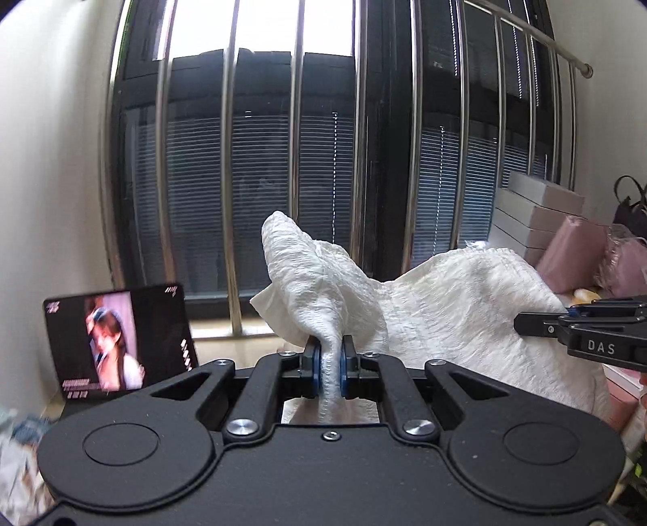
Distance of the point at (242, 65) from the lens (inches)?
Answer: 18.4 inches
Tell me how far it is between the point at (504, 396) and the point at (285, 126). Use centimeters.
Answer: 57.9 centimeters
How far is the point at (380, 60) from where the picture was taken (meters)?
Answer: 0.539 meters
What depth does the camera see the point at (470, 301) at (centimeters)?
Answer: 21.9 centimeters
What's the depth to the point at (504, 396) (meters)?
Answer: 0.069 meters
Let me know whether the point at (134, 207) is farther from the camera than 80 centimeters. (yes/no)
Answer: no
